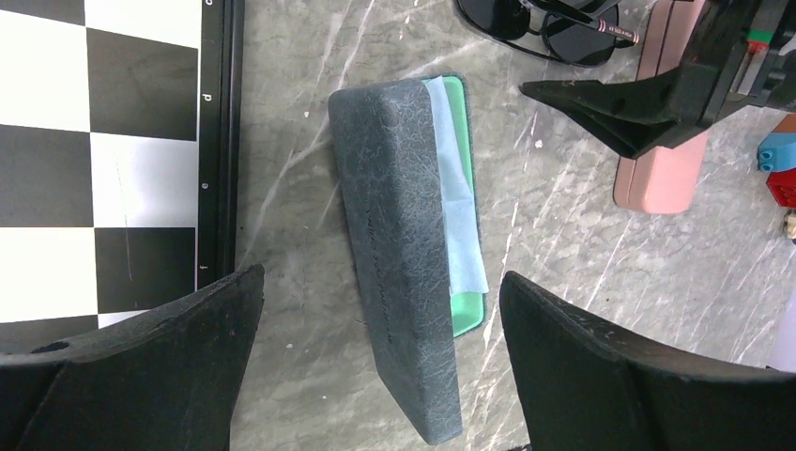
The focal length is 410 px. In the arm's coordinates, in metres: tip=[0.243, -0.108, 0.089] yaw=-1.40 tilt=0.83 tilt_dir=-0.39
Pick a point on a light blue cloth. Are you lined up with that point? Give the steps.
Light blue cloth: pixel (466, 260)
Where the gripper would land, going straight down: (311, 233)
Offset right in the picture ~ 0.092 m
Offset up in the picture ~ -0.024 m
Picture right, in the arm's axes = (cos(yaw), sin(yaw)) = (cos(-1.40), sin(-1.40)) = (0.170, -0.985)
Picture up, in the arm's axes = (-sin(yaw), cos(yaw)) = (0.985, 0.170)
Move = offset right * picture right + offset up * picture up = 0.092 * (0.170, -0.985) + (-0.024) * (0.985, 0.170) = (-0.008, -0.095) m
New position = tip + move = (0.243, -0.108) + (-0.008, -0.095) = (0.235, -0.203) m
Length of the move = sqrt((-0.008)**2 + (-0.095)**2) = 0.095 m
Lined up (within 0.02 m)? 0.095 >= 0.02, so no
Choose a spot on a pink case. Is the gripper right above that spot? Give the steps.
Pink case: pixel (656, 178)
Where the gripper would land, going straight down: (311, 233)
Offset right in the picture ~ 0.261 m
Offset up in the picture ~ 0.023 m
Picture right, in the arm's axes = (cos(yaw), sin(yaw)) = (cos(-1.40), sin(-1.40)) = (0.170, -0.985)
Picture up, in the arm's axes = (-sin(yaw), cos(yaw)) = (0.985, 0.170)
Move = offset right * picture right + offset up * picture up = 0.261 * (0.170, -0.985) + 0.023 * (0.985, 0.170) = (0.067, -0.253) m
New position = tip + move = (0.243, -0.108) + (0.067, -0.253) = (0.310, -0.361) m
Length of the move = sqrt(0.067**2 + (-0.253)**2) = 0.262 m
Lined up (within 0.02 m)? 0.262 >= 0.02, so no
